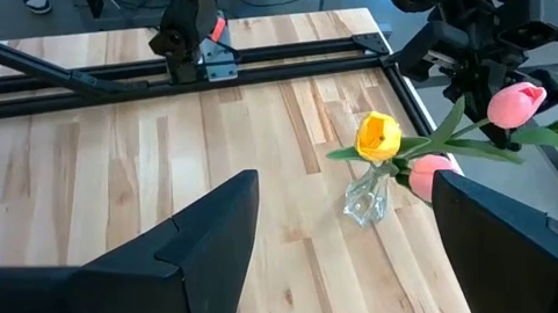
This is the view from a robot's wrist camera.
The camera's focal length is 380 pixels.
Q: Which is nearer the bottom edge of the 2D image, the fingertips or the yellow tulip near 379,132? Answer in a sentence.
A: The fingertips are closer to the bottom edge than the yellow tulip near 379,132.
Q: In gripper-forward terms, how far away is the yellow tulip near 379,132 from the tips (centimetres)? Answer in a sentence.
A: Along where the gripper points, the separation between its tips and the yellow tulip near 379,132 is 14.7 cm.
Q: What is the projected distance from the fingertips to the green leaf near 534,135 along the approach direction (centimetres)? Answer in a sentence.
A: The green leaf near 534,135 lies ahead of the gripper tips, along the gripper axis, by 19.9 cm.
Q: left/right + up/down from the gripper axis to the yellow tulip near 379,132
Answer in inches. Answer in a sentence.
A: The alignment correction needed for the yellow tulip near 379,132 in the gripper's own frame is 1.2 in to the right and 1.6 in down.
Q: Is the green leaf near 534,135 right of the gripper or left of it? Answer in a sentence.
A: The side of the gripper that the green leaf near 534,135 is on is the right.
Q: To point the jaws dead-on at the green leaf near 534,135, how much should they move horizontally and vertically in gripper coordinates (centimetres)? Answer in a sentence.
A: The in-plane displacement from the gripper axis to the green leaf near 534,135 amounts to 17.1 cm to the right and 6.4 cm down.
